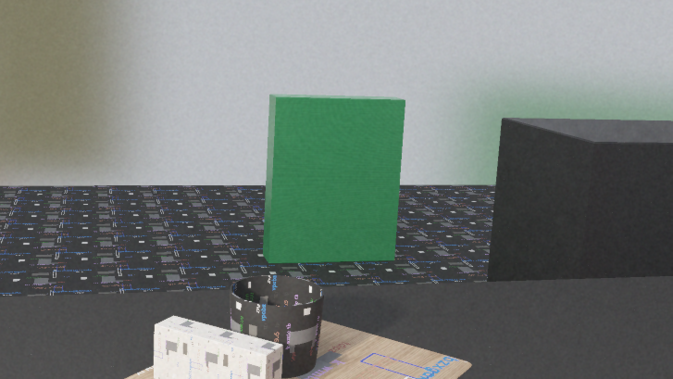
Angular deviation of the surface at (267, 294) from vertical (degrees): 2
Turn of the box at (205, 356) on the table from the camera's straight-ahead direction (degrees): 65
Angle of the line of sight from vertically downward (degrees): 78
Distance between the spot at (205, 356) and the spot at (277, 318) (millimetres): 94
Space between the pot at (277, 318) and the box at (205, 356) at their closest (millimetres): 33
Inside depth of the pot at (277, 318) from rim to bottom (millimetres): 89
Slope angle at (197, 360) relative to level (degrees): 90
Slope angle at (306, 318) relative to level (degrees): 88
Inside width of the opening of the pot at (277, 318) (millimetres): 111
